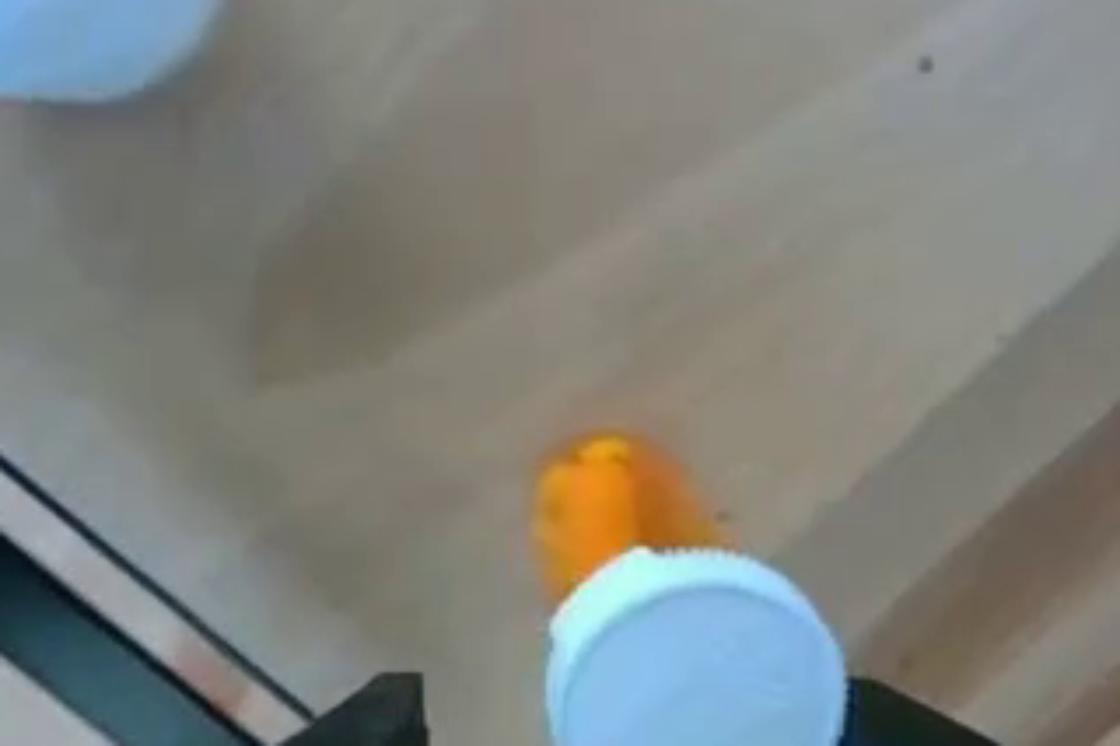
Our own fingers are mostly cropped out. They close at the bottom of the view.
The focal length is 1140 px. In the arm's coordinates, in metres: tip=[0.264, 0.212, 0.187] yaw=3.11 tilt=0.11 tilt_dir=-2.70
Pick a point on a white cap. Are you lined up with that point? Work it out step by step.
White cap: at (694, 681)
Going straight down, the gripper lands at: (647, 732)
Gap right in the picture ≈ 0.003 m
Gap up in the picture ≈ 0.009 m
Picture right, in the arm's axes = (cos(yaw), sin(yaw)) = (cos(3.11), sin(3.11)) = (-1.000, 0.032)
Picture up, in the arm's axes = (-sin(yaw), cos(yaw)) = (-0.032, -1.000)
Move = gap right × picture right + gap up × picture up = 0.003 × (-1.000, 0.032) + 0.009 × (-0.032, -1.000) = (-0.003, -0.009) m
Goal = tip + move = (0.264, 0.212) + (-0.003, -0.009) = (0.261, 0.203) m
Distance to move = √((-0.003)² + (-0.009)²) = 0.009 m
Lined up (within 0.02 m)? 0.009 < 0.02, so yes
